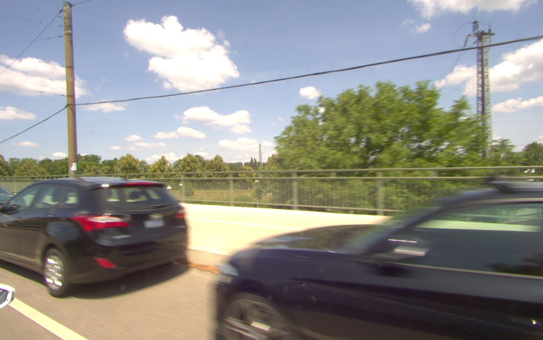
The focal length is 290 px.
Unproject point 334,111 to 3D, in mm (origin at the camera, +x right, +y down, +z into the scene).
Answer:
(2829, -2504, 13095)

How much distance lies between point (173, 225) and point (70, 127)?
1786 cm

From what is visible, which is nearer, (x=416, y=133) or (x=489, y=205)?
(x=489, y=205)

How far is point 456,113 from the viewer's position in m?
12.4

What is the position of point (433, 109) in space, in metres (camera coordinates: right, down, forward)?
(5.79, -2.09, 10.42)

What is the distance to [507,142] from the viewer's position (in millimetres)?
12545

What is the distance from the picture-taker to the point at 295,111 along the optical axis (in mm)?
14355

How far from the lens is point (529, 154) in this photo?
476 inches

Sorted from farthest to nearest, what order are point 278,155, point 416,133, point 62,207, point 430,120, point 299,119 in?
1. point 299,119
2. point 416,133
3. point 430,120
4. point 278,155
5. point 62,207

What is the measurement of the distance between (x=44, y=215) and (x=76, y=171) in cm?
1682

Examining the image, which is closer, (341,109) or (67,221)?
(67,221)

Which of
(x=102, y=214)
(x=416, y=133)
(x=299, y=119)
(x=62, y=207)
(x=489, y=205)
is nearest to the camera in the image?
(x=489, y=205)

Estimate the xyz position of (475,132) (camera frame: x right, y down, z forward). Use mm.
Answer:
(7392, -1296, 10546)

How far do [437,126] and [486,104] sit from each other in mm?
13370

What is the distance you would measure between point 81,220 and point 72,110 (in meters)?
18.0

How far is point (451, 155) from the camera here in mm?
12535

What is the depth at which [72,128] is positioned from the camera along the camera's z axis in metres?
18.0

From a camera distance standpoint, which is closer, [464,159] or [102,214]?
[102,214]

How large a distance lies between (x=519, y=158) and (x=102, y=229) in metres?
15.3

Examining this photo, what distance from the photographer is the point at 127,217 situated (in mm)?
3748

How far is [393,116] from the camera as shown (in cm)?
1243

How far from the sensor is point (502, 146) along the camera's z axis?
12654mm

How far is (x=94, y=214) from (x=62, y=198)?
32.7 inches
